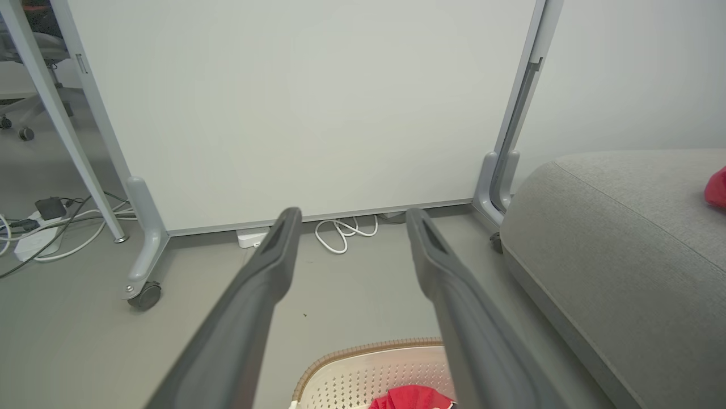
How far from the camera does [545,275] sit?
21.09 inches

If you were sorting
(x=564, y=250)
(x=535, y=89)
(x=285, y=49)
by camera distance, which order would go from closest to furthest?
(x=564, y=250)
(x=285, y=49)
(x=535, y=89)

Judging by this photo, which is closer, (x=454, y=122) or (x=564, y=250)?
(x=564, y=250)

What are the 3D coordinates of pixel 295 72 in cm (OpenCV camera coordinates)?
(-14.7, -26.8, 59.4)

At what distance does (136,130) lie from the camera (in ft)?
1.917

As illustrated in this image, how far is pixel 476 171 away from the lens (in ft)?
2.790

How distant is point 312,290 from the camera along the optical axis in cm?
67.2

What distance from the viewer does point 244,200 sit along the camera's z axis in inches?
28.70

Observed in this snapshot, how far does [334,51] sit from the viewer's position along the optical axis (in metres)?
0.591

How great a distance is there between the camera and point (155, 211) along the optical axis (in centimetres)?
68.6

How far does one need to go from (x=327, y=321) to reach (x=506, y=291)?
17.52 inches

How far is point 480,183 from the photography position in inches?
34.51

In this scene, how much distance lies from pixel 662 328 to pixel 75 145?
121.6cm

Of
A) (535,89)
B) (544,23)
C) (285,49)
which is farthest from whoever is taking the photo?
(535,89)

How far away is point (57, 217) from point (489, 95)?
1383mm

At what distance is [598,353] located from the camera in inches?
16.78

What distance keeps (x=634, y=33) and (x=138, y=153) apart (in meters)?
1.292

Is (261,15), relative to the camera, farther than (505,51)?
No

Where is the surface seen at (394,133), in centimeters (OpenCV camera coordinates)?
(8.1, -16.3, 72.1)

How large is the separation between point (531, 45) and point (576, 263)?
1.777 feet

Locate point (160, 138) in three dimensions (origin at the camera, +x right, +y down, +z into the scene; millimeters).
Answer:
(-455, -129, 603)

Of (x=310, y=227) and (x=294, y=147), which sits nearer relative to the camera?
(x=294, y=147)

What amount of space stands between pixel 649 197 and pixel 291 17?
697mm
